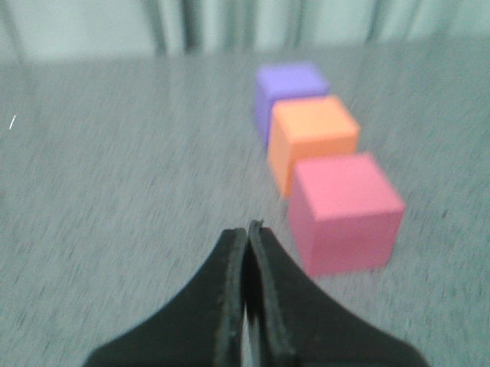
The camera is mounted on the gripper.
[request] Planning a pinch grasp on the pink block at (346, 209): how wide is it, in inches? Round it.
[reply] approximately 3 inches
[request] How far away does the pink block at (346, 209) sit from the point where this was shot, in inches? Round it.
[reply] approximately 10 inches
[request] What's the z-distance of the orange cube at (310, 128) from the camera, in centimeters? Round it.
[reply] approximately 31 centimeters
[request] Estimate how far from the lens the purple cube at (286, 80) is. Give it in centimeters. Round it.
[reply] approximately 39 centimeters
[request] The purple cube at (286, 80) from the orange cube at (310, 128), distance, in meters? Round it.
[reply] approximately 0.10 meters
